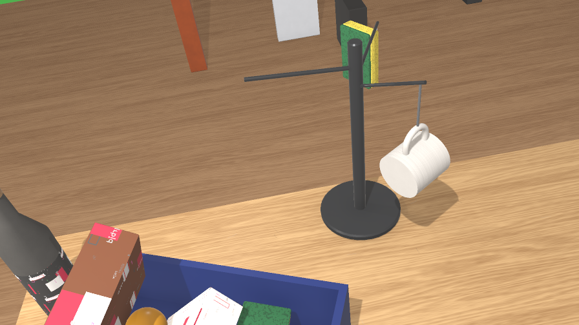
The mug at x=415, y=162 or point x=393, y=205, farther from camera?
Point x=393, y=205.

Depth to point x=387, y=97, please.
266.0 cm.

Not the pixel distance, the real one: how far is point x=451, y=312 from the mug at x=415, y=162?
25.8 cm.

